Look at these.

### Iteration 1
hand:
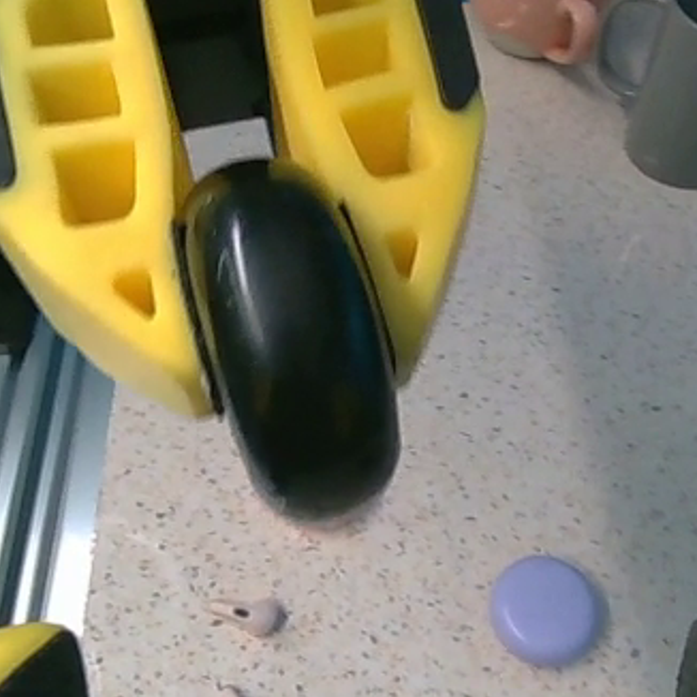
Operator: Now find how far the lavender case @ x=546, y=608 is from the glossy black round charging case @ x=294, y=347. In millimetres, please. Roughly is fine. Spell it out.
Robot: three hundred sixteen millimetres
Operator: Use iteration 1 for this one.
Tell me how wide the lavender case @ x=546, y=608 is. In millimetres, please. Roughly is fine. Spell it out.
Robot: fifty-two millimetres

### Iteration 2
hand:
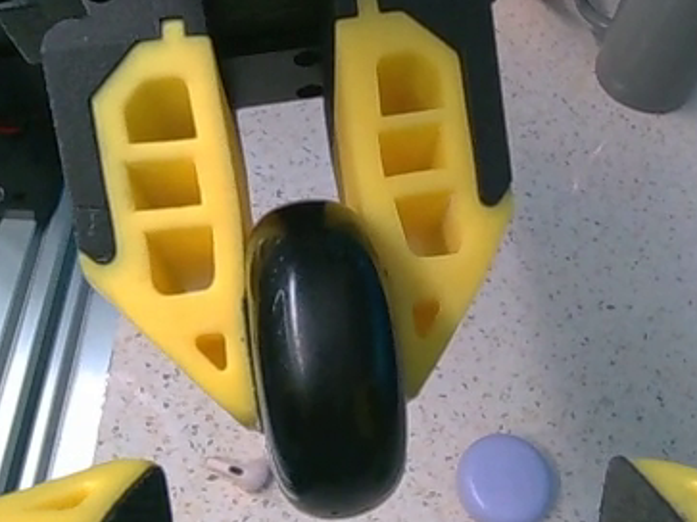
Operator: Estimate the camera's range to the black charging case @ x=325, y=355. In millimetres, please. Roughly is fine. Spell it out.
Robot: ninety-eight millimetres
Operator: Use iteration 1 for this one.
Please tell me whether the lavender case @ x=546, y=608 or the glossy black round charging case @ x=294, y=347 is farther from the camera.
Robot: the lavender case
